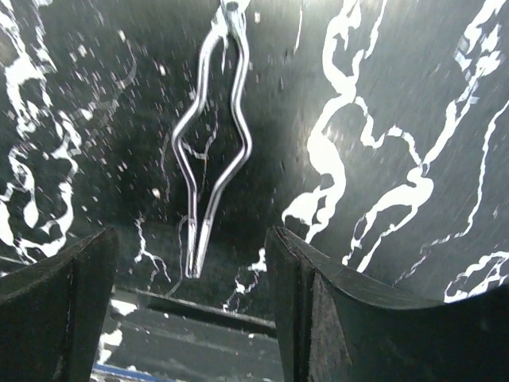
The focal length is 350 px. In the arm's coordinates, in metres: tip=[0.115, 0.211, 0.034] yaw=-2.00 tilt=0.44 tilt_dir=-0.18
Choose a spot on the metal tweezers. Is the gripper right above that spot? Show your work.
Metal tweezers: at (197, 227)
Where the gripper would land: (198, 207)
Error right in the image ≈ 0.000 m
Error up in the image ≈ -0.011 m
Image right, in the arm's axes = (cos(yaw), sin(yaw)) = (cos(-2.00), sin(-2.00)) = (-0.416, -0.909)
Image up, in the arm's axes = (-sin(yaw), cos(yaw)) = (0.909, -0.416)
Move = error right * image right + error up * image up = 0.000 * (-0.416, -0.909) + (-0.011) * (0.909, -0.416) = (-0.010, 0.005) m
Goal = tip + move = (0.115, 0.211) + (-0.010, 0.005) = (0.105, 0.216) m
Distance to move = sqrt((-0.010)^2 + 0.005^2) = 0.011 m
Lined up (within 0.02 m)? 0.011 < 0.02, so yes
